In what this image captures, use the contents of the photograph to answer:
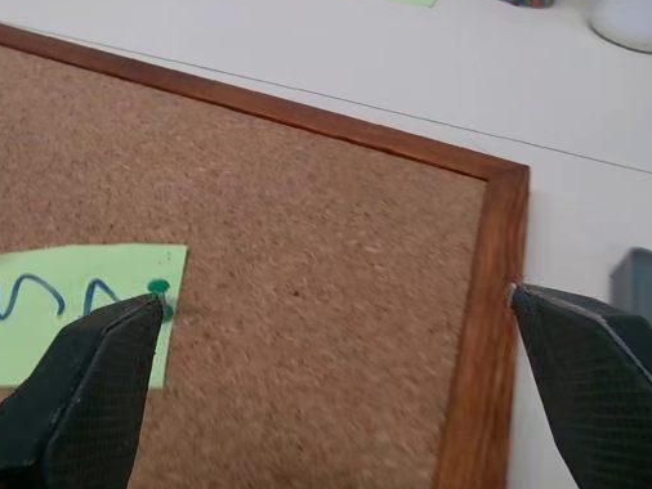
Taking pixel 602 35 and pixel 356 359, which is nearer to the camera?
pixel 356 359

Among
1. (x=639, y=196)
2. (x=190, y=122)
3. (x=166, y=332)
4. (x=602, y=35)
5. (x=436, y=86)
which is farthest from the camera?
(x=602, y=35)

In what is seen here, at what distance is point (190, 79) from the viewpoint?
254 millimetres

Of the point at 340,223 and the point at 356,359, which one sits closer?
the point at 356,359

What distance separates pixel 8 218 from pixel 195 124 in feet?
0.296

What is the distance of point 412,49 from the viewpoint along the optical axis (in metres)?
0.342

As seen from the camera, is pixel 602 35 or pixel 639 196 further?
pixel 602 35

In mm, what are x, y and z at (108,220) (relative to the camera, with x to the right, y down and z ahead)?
(-80, -9, 182)

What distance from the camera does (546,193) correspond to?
0.249 metres

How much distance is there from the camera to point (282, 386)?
146mm

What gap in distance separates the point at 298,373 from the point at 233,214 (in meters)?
0.072

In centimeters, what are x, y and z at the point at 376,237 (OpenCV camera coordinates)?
(1.9, -0.2, 19.4)

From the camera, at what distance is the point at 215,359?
0.488ft

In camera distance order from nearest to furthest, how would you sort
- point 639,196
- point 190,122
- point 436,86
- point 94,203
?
1. point 94,203
2. point 190,122
3. point 639,196
4. point 436,86

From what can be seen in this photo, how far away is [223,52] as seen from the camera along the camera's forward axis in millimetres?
307

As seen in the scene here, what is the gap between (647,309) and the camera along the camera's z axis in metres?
0.196

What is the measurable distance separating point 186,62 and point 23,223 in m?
0.155

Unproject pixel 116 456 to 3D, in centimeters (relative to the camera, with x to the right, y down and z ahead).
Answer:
(-3.2, 3.2, 7.4)

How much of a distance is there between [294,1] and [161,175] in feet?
0.768

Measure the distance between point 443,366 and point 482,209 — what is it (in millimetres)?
81

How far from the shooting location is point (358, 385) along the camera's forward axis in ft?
0.491

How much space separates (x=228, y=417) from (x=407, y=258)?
88 millimetres

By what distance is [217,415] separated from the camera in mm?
137
